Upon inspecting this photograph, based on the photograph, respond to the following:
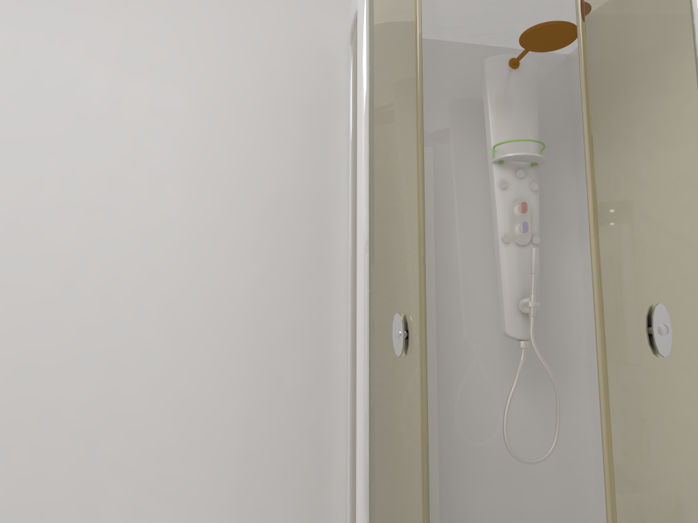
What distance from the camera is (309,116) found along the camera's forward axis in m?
2.11

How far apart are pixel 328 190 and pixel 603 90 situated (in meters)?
0.99

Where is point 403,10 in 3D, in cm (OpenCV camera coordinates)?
(15, -68, 163)

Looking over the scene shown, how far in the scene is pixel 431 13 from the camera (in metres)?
2.06

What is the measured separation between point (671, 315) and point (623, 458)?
1.01 feet

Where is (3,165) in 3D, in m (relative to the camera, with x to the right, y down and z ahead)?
(-1.08, -0.30, 1.88)

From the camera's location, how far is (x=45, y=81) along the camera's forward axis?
76.7 inches

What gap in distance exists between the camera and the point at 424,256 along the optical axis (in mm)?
1479

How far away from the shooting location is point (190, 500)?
1838 millimetres

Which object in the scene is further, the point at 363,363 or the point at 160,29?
the point at 160,29

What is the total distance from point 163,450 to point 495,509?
42.7 inches

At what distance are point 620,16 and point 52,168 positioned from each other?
1.66 m

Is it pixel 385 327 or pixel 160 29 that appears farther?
pixel 160 29

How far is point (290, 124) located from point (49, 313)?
983 millimetres

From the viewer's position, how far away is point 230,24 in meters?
2.10

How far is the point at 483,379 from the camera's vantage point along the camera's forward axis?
6.75ft

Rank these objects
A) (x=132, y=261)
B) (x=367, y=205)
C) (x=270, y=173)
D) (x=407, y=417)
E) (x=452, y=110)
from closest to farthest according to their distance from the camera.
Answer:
(x=407, y=417)
(x=367, y=205)
(x=132, y=261)
(x=270, y=173)
(x=452, y=110)

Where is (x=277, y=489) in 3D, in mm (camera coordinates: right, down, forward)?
(-225, 714, 1892)

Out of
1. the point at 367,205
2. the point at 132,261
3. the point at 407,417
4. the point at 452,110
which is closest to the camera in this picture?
the point at 407,417

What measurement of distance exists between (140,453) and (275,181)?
0.96 meters

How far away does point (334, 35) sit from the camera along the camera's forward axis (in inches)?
85.6

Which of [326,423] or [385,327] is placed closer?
[385,327]

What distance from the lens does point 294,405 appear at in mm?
1944
